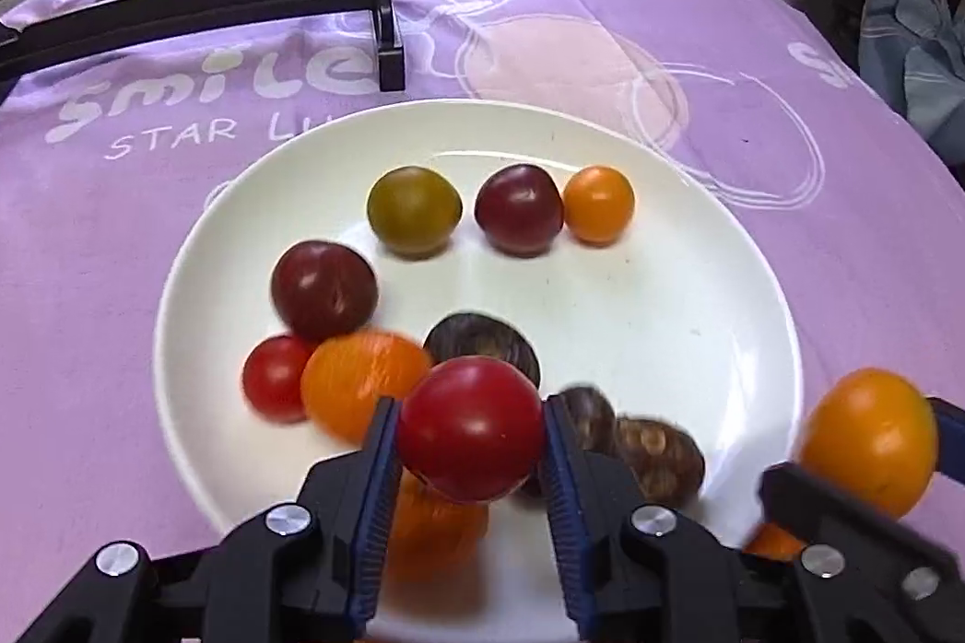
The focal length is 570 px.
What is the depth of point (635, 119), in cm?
33.8
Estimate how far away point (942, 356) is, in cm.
23.8
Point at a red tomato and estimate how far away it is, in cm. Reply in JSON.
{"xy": [470, 429], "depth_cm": 10.2}
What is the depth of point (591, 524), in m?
0.078
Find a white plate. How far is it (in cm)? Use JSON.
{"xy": [699, 314], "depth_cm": 24.4}
